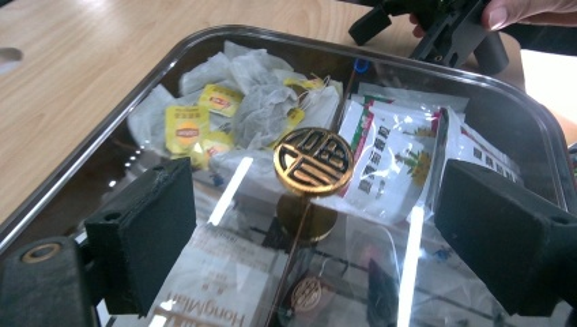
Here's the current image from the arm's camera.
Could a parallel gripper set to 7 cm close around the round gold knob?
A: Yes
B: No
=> A
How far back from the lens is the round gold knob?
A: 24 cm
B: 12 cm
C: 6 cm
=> B
